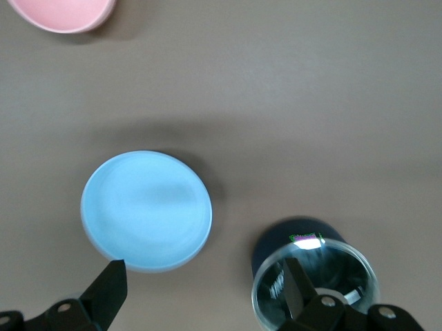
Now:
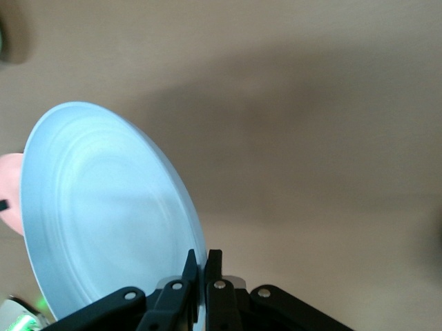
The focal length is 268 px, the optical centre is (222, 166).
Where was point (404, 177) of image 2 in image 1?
[216, 211]
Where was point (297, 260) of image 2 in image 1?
[140, 291]
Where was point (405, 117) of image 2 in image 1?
[212, 165]
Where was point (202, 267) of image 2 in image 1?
on the gripper
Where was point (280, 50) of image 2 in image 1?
[124, 107]
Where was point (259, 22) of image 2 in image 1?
[108, 84]
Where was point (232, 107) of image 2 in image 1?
[83, 147]
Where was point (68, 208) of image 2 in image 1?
out of view
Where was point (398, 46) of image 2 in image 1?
[203, 116]
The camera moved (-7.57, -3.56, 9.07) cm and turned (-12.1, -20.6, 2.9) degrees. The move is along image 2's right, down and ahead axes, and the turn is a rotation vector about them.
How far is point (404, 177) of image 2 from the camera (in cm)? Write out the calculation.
Same point in image 1: (216, 211)
Lens distortion: small
Without the rotation = (216, 211) rotated by (12.1, 20.6, -2.9) degrees = (317, 152)
Disparity in x = 317 - 404 = -87 px
Pixels from centre = 317 - 222 = 95 px
Depth = (focal length × move right - pixels from centre × move ahead) / disparity = (268 × (-7.57) - 95 × 9.07) / (-87) = (-2028.76 - 861.65) / (-87) = -2890.41 / (-87) = 33.2 cm
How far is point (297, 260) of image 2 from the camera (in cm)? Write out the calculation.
Same point in image 1: (140, 291)
Lens distortion: small
Without the rotation = (140, 291) rotated by (12.1, 20.6, -2.9) degrees = (246, 225)
Disparity in x = 246 - 297 = -51 px
Pixels from centre = 246 - 222 = 24 px
Depth = (focal length × move right - pixels from centre × move ahead) / disparity = (268 × (-7.57) - 24 × 9.07) / (-51) = (-2028.76 - 217.68) / (-51) = -2246.44 / (-51) = 44.0 cm
